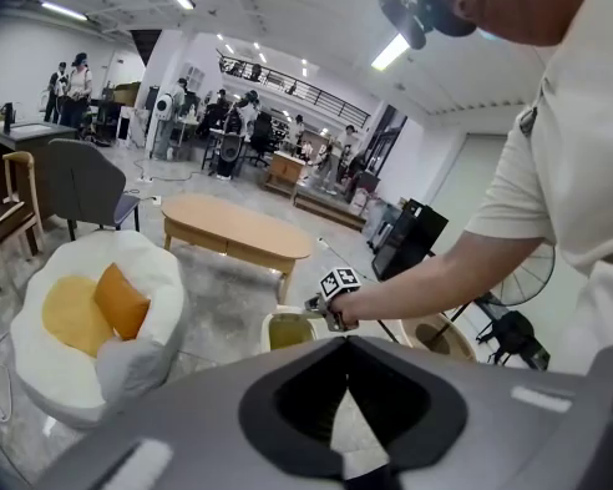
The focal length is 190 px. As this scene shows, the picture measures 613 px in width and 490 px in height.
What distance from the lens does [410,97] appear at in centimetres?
274.0

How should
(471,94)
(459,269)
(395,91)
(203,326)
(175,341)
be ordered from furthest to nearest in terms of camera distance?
(395,91)
(471,94)
(203,326)
(175,341)
(459,269)

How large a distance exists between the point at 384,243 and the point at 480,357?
1707 millimetres

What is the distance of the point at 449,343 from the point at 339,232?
2304mm

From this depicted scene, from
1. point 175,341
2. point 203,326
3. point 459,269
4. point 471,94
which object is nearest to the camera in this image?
point 459,269

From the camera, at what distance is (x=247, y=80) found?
506.2 centimetres

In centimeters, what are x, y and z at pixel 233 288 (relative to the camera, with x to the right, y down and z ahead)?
(-52.0, 30.5, 130.2)

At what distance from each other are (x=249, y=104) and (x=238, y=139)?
60.8 cm

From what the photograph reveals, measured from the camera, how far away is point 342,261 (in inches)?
88.71

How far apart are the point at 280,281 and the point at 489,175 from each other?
117.73 inches

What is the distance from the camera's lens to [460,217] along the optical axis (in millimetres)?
2161

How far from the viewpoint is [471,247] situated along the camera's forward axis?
0.249m

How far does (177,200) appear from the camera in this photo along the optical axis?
1.130m

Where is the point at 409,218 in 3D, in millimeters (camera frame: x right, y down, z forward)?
(1169, -308, 1931)

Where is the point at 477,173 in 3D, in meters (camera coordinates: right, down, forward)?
(2.471, -1.081, 1.966)

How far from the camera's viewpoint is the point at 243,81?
199.90 inches

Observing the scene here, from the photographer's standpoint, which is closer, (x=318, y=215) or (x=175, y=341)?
(x=175, y=341)

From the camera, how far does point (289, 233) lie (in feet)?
4.329

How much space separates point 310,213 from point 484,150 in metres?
3.091

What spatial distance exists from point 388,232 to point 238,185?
2.680 meters

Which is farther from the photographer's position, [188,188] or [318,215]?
[318,215]

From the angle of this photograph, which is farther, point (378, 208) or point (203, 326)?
point (378, 208)

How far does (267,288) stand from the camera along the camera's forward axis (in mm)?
1423
